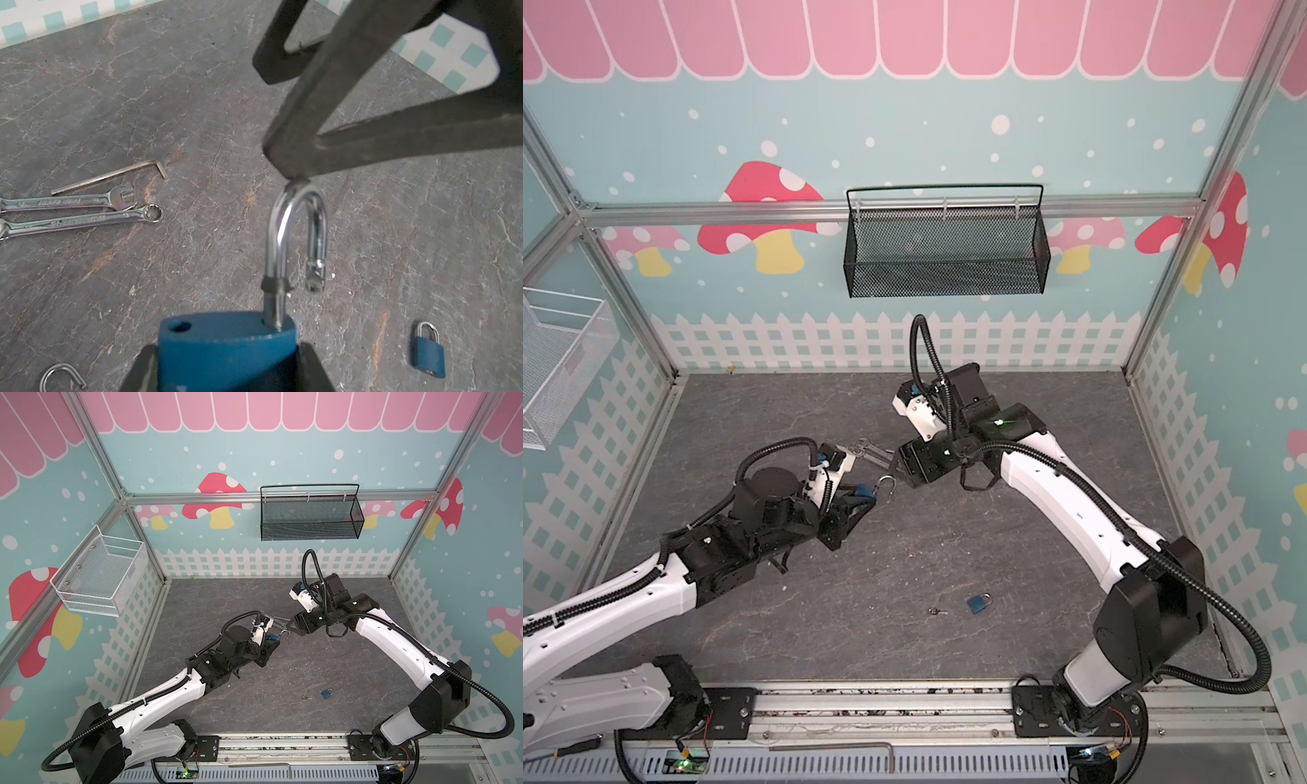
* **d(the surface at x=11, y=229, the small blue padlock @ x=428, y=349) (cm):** 39.1
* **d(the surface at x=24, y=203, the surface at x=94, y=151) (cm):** 9.0
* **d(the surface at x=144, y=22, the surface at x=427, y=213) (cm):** 48.2
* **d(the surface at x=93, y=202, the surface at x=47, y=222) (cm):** 4.4
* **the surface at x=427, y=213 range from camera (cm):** 42.7
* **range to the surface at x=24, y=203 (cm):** 29.9
